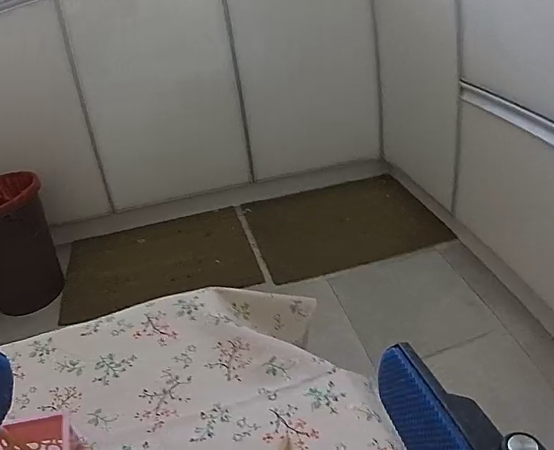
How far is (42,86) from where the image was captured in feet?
3.246

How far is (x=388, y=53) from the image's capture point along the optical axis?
1127 millimetres

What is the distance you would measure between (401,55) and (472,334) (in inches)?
26.73

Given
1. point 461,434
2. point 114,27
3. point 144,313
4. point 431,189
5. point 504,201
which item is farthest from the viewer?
point 431,189

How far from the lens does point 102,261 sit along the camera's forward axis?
1150mm

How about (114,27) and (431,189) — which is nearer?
(114,27)

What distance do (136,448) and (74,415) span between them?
8.8 centimetres

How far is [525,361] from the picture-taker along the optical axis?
0.748 meters

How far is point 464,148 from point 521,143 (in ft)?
0.634

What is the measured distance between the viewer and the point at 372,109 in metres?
1.266

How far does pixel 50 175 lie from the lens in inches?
43.66

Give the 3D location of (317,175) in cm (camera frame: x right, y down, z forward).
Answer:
(12.0, -14.4, 134.1)

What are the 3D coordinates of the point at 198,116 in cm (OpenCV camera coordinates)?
(-19.9, -28.0, 114.4)

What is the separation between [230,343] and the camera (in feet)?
1.680

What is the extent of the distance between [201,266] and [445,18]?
0.803m

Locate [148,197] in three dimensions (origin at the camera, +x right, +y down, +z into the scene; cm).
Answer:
(-35.3, -7.5, 122.5)

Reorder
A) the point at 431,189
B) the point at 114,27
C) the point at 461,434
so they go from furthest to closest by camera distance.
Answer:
the point at 431,189, the point at 114,27, the point at 461,434

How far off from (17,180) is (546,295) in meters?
1.219

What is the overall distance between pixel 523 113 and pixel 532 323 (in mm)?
416

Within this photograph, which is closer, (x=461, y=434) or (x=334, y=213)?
(x=461, y=434)

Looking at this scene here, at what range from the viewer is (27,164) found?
1.072 metres

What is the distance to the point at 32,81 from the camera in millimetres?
974

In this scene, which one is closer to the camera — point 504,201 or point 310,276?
point 504,201
